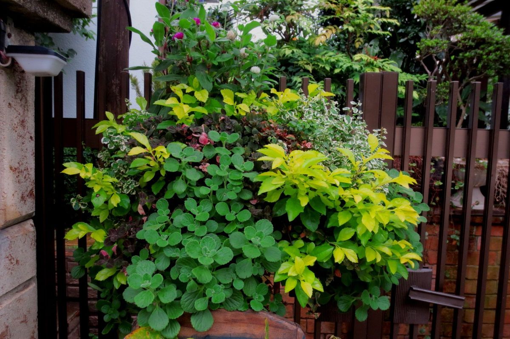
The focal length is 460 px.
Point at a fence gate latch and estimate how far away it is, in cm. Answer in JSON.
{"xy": [419, 298], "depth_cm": 105.8}
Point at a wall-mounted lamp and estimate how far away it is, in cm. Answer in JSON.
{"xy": [37, 59], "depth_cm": 87.5}
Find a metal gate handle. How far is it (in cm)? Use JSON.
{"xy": [436, 297], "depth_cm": 106.1}
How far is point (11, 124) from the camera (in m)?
0.908
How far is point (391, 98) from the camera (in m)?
1.065
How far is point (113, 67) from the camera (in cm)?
122.6
